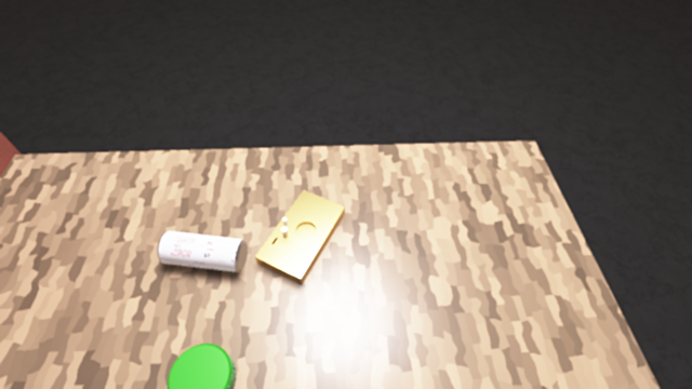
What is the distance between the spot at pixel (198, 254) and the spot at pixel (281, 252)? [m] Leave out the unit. 0.13
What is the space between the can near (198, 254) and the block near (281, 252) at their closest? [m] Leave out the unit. 0.02
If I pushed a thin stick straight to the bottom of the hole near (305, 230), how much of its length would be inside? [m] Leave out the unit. 0.01
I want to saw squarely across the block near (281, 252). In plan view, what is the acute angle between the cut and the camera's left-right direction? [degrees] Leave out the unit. 25
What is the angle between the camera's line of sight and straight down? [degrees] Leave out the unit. 38
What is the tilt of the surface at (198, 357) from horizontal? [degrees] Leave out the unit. 0
